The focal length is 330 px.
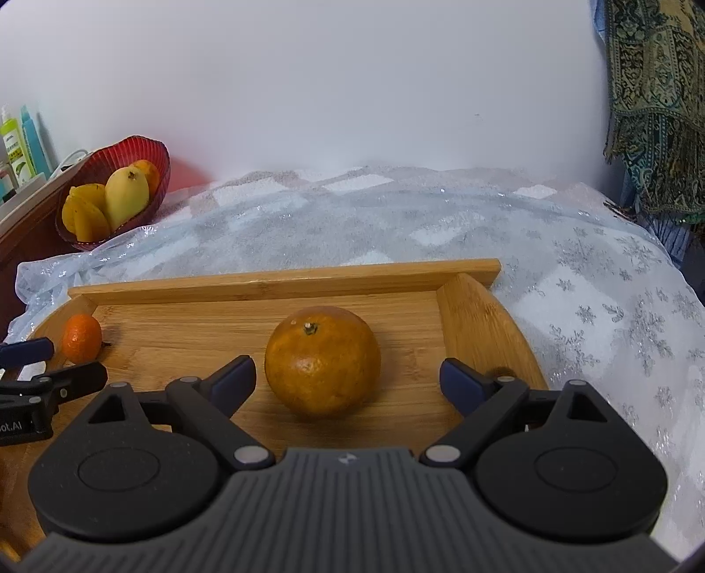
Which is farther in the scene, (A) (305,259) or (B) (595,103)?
(B) (595,103)

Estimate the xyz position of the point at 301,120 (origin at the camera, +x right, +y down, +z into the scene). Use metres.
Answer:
(-0.075, -0.250, 0.462)

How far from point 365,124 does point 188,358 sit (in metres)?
0.414

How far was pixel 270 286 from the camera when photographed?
216 millimetres

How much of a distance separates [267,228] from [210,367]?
7.15 inches

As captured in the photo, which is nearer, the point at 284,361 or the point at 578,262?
the point at 284,361

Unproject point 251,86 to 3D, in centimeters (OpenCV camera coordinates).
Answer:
(-15.2, -30.4, 42.7)

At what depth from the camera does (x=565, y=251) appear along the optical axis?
248 mm

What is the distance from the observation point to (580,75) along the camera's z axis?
0.338 metres

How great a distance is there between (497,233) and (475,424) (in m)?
0.245

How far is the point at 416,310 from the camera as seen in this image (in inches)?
7.80

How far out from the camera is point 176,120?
0.465m

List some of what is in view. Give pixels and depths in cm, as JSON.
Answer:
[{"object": "tangerine", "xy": [82, 337], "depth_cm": 17.8}, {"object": "sheer snowflake cloth", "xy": [595, 318], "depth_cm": 18.3}]

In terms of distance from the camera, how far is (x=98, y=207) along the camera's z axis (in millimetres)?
339

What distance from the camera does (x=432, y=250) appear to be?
0.264 meters

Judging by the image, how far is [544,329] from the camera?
18.3cm

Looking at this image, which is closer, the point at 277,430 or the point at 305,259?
the point at 277,430

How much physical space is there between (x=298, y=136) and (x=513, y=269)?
391 mm
